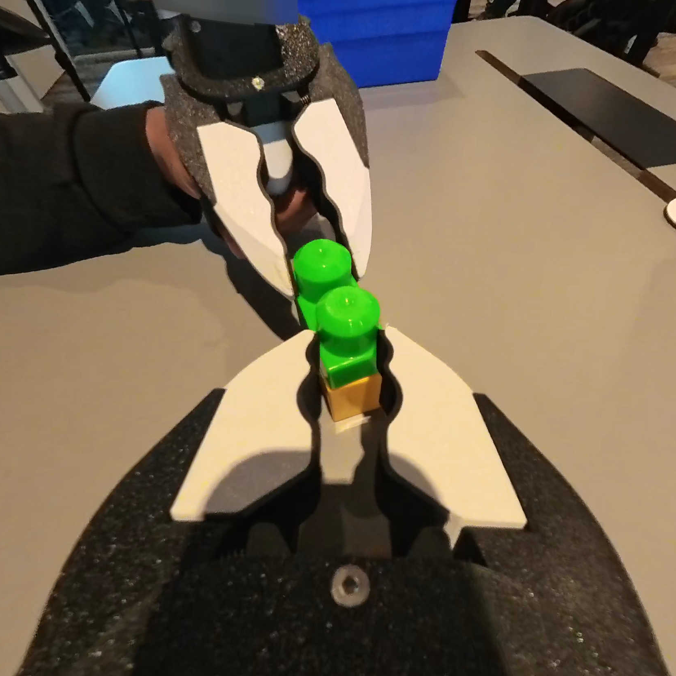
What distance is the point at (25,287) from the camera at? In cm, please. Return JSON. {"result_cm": 27.0}
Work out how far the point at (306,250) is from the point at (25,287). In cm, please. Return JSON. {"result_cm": 25.9}
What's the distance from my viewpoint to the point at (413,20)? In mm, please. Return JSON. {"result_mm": 418}
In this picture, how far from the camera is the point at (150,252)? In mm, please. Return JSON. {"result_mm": 287}
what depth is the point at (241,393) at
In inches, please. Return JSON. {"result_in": 3.5}
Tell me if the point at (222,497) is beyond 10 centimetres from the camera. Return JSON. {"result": false}
